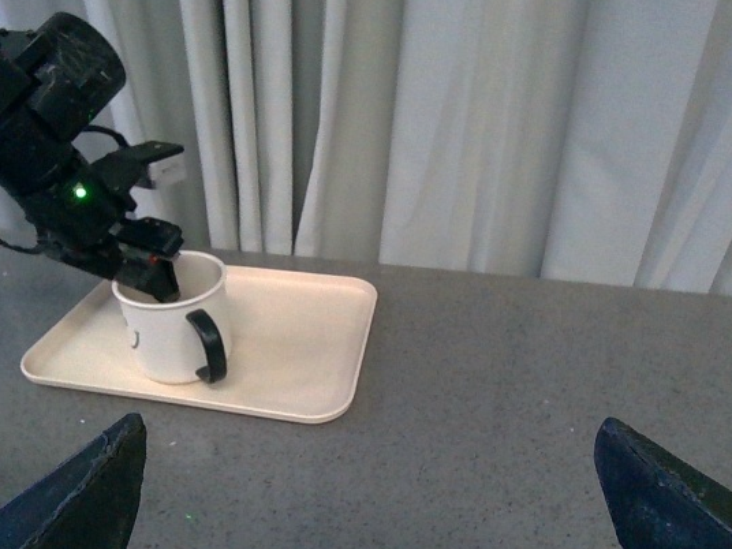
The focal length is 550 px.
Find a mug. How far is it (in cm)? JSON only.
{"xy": [179, 339], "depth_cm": 44.2}
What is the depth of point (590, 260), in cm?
60.6
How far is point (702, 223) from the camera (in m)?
0.551
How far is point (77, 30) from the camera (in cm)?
33.7
